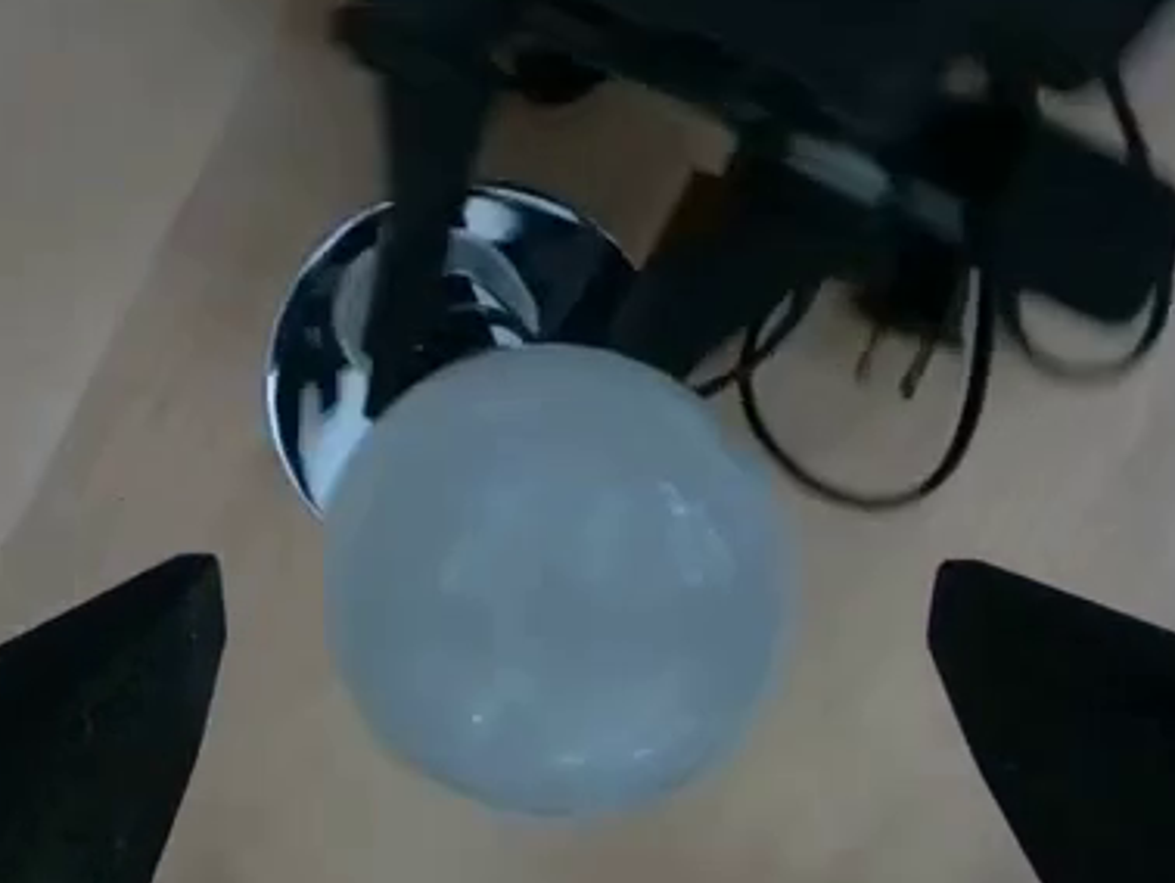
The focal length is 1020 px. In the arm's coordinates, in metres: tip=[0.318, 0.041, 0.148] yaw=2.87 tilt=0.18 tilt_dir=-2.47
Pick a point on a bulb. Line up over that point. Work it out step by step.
Bulb: pixel (557, 527)
Going straight down, the gripper lands at: (456, 357)
Offset right in the picture ≈ 0.002 m
Offset up in the picture ≈ -0.001 m
Picture right, in the arm's axes = (cos(yaw), sin(yaw)) = (cos(2.87), sin(2.87)) = (-0.963, 0.268)
Picture up, in the arm's axes = (-sin(yaw), cos(yaw)) = (-0.268, -0.963)
Move = offset right × picture right + offset up × picture up = 0.002 × (-0.963, 0.268) + (-0.001) × (-0.268, -0.963) = (-0.002, 0.001) m
Goal = tip + move = (0.318, 0.041) + (-0.002, 0.001) = (0.316, 0.042) m
Length of the move = √((-0.002)² + 0.001²) = 0.002 m
Lined up before the move (within 0.02 m)? 0.002 < 0.02, so yes
